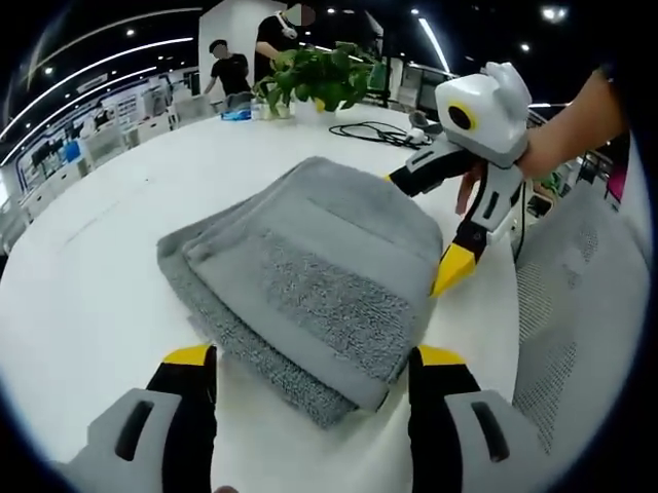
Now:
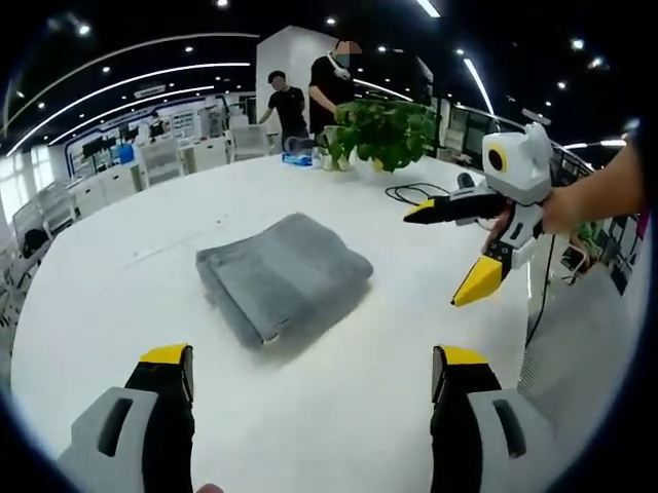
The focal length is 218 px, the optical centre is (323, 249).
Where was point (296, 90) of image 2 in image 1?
[239, 57]
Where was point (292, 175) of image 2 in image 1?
[229, 128]
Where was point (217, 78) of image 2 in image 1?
[160, 58]
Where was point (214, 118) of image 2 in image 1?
[157, 97]
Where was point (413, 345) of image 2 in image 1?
hidden
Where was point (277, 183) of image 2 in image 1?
[212, 136]
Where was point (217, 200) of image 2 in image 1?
[150, 163]
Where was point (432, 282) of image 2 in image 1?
hidden
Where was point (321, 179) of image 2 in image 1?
[259, 127]
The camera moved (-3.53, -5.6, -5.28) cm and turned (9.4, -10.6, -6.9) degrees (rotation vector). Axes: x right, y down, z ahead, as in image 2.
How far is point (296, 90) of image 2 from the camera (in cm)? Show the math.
Match in image 1: (239, 57)
Lens distortion: too large to triangulate
Estimated depth ≈ 240.8 cm
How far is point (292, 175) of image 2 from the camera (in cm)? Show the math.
Match in image 1: (229, 128)
Lens distortion: too large to triangulate
Estimated depth ≈ 74.6 cm
